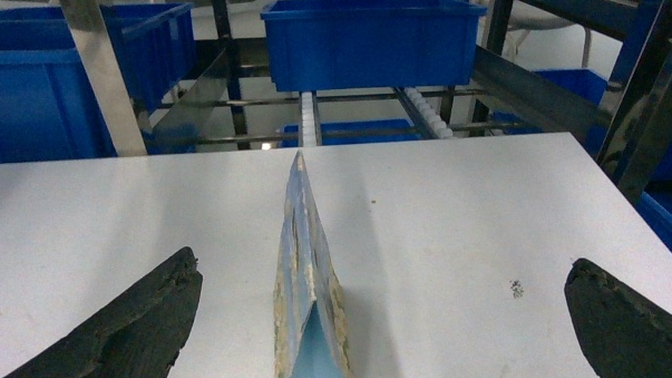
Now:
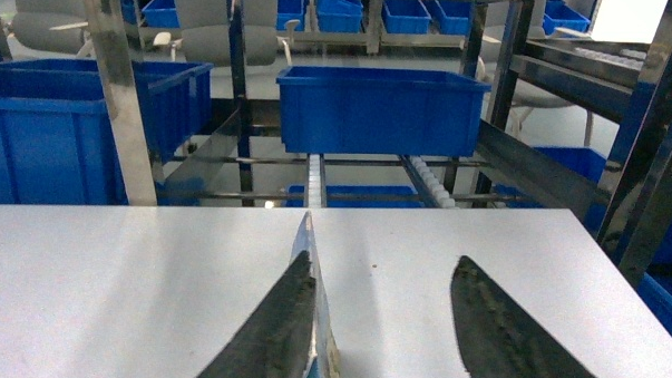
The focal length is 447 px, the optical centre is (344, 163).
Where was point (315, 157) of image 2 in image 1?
[308, 95]
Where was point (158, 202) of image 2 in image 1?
[148, 151]
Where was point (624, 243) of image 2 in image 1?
[624, 163]
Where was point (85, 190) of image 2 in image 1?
[71, 144]
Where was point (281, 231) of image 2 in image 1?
[276, 172]
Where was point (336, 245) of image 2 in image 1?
[332, 183]
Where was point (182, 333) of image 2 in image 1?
hidden
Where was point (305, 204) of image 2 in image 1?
[300, 144]
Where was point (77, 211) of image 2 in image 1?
[65, 166]
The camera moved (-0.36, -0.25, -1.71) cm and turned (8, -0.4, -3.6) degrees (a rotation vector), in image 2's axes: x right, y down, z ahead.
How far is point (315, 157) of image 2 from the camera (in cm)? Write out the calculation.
In image 1: (308, 95)
Lens distortion: small
Without the rotation = (308, 95) rotated by (-8, 0.4, 3.6) degrees = (314, 156)
Shift in x = 314 − 315 = -1 px, too small to triangulate
Estimated depth ≈ 96.9 cm
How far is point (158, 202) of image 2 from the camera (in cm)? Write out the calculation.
In image 1: (148, 151)
Lens distortion: small
Without the rotation = (148, 151) rotated by (-8, 0.4, 3.6) degrees = (150, 201)
Shift in x = 150 − 158 = -8 px, too small to triangulate
Estimated depth ≈ 58.1 cm
